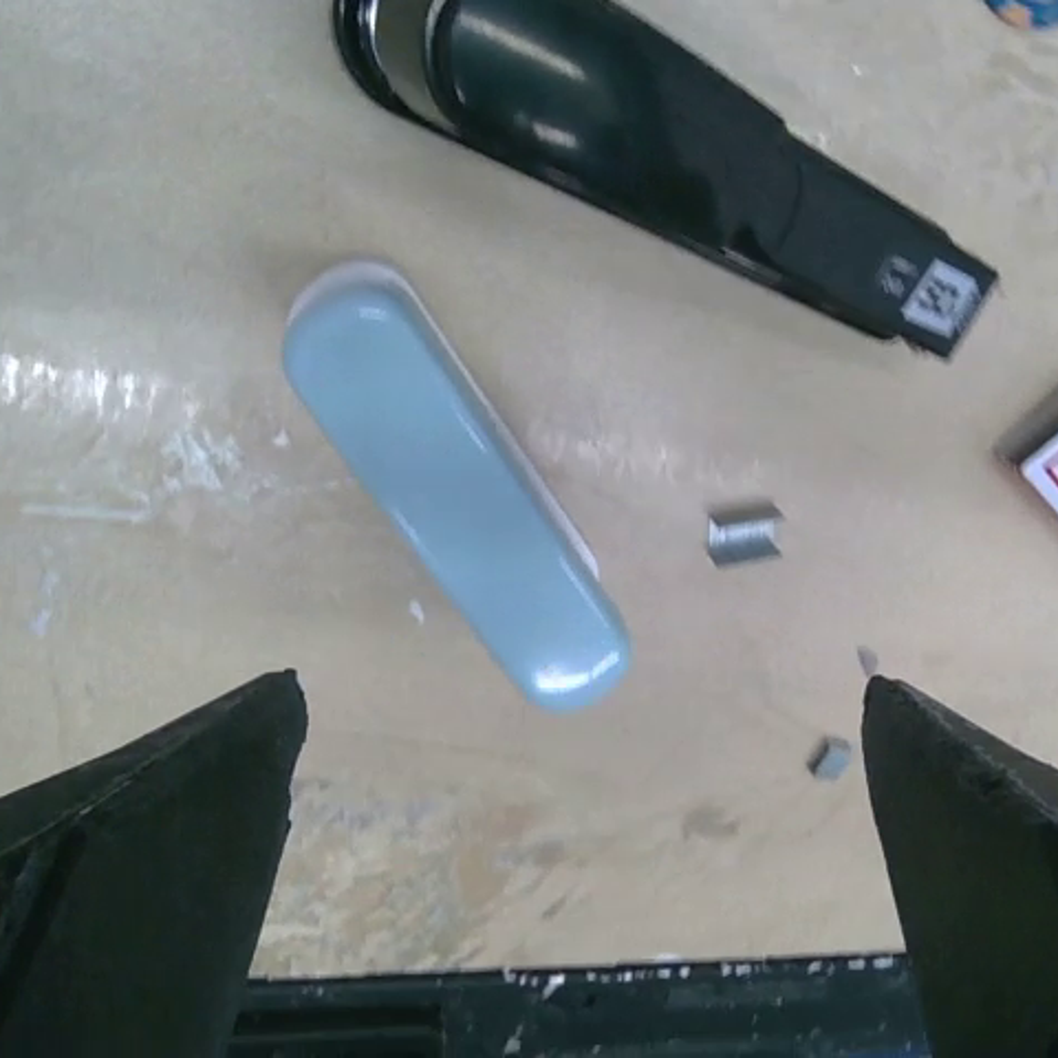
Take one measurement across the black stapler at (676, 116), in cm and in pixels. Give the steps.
Physical size: about 2.8 cm
Edges: (628, 221), (703, 59)
Size in the image = sqrt((703 - 628)^2 + (221 - 59)^2) = 179 px
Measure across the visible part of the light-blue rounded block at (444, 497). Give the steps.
Physical size: about 3.0 cm
Edges: (398, 529), (520, 445)
Size in the image = sqrt((520 - 398)^2 + (529 - 445)^2) = 148 px
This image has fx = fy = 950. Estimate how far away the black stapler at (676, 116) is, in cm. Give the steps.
Distance from the camera = focal length * physical size / size in the image = 950 * 2.8 / 179 = 14.9 cm
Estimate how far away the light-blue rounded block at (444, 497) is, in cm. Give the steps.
Distance from the camera = focal length * physical size / size in the image = 950 * 3.0 / 148 = 19.3 cm
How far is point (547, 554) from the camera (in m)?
0.202
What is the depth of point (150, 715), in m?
0.247
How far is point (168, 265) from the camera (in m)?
0.199
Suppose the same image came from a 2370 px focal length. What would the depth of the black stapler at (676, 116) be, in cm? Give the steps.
Distance from the camera = focal length * physical size / size in the image = 2370 * 2.8 / 179 = 37.1 cm
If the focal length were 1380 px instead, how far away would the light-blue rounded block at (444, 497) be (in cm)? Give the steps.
Distance from the camera = focal length * physical size / size in the image = 1380 * 3.0 / 148 = 28.0 cm
